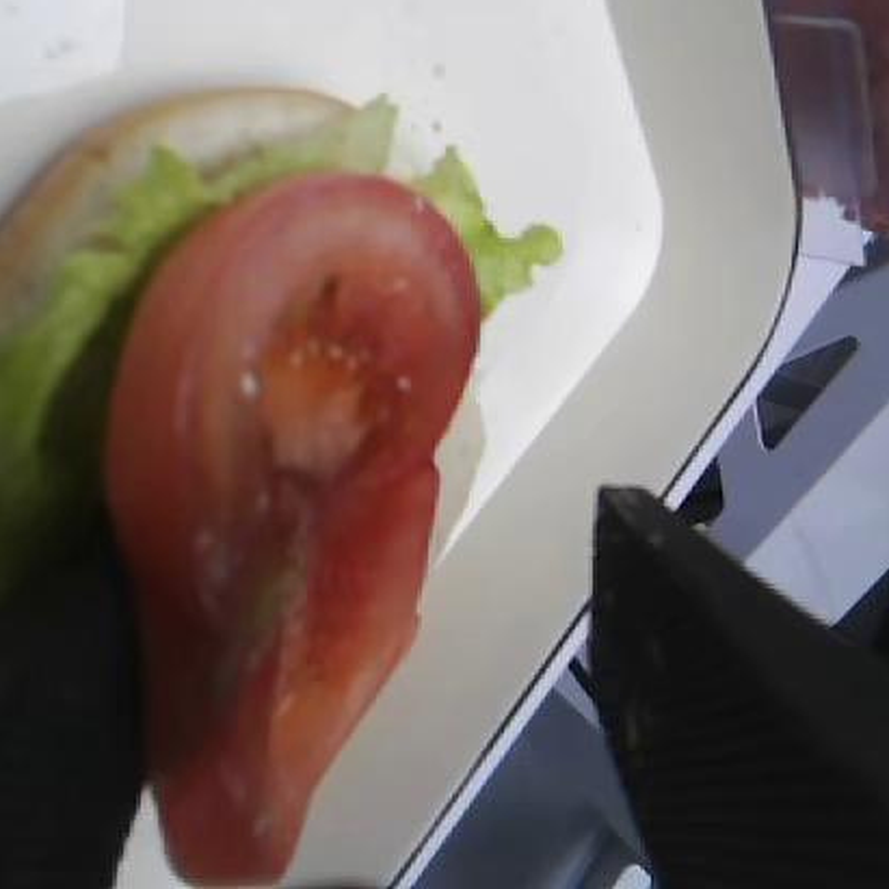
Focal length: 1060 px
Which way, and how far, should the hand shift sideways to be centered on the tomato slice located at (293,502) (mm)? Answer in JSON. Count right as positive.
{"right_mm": -10}
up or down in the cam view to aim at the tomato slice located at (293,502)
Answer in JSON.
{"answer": "up"}
